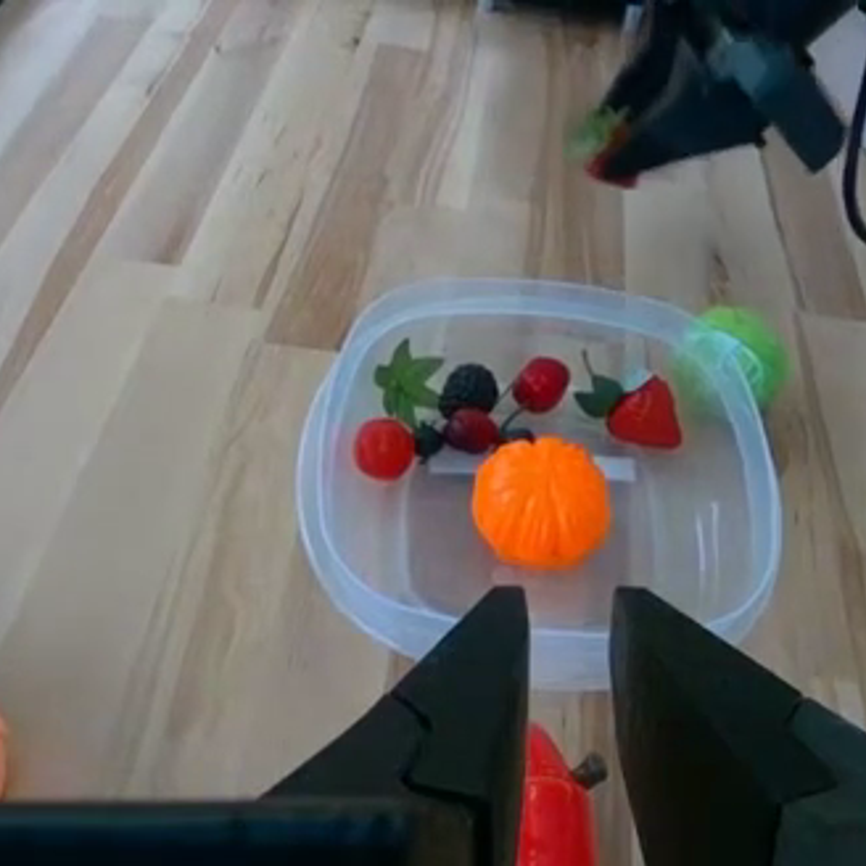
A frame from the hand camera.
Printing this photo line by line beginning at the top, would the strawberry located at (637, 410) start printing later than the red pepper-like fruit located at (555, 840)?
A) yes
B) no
B) no
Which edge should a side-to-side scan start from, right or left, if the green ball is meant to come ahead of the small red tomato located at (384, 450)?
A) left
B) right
B) right
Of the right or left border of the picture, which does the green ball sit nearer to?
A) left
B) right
B) right
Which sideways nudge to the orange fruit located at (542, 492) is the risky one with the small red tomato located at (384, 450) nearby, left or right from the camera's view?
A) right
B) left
B) left
